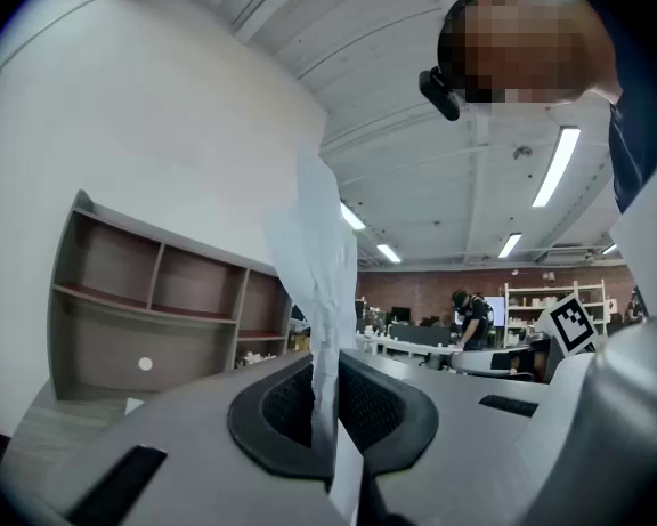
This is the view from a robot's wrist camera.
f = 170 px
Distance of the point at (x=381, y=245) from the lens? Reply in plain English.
Looking through the camera, the point at (x=381, y=245) is about 157 inches away.
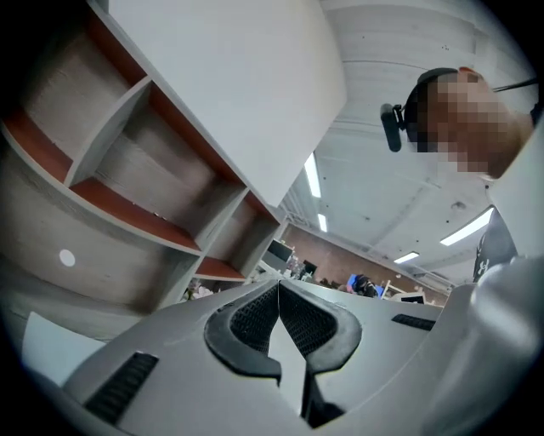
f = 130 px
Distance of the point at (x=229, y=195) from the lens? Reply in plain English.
Looking through the camera, the point at (x=229, y=195) is about 13 inches away.
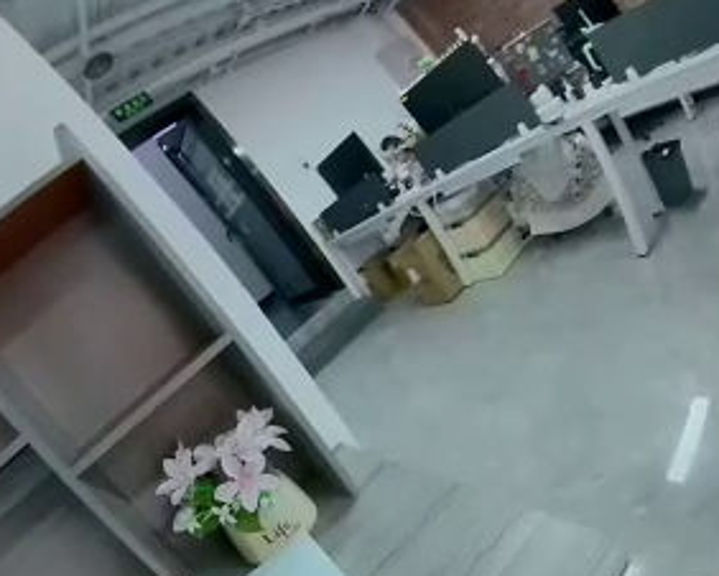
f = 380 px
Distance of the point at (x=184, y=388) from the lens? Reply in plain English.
Looking through the camera, the point at (x=184, y=388) is about 19 inches away.
